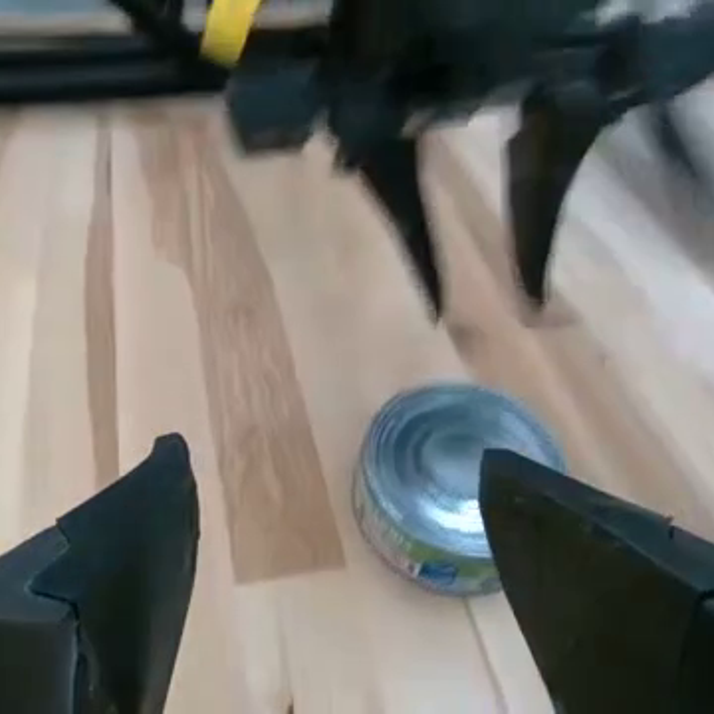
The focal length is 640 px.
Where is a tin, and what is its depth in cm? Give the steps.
Location: (455, 486)
Edge pixels: (397, 571), (496, 392)
Size in the image = sqrt((496 - 397)^2 + (571 - 392)^2) = 205 px
Physical size: about 8.6 cm
Depth = focal length * physical size / size in the image = 640 * 8.6 / 205 = 26.8 cm
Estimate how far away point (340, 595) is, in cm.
25.6
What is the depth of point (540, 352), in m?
0.35
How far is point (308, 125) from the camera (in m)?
0.23
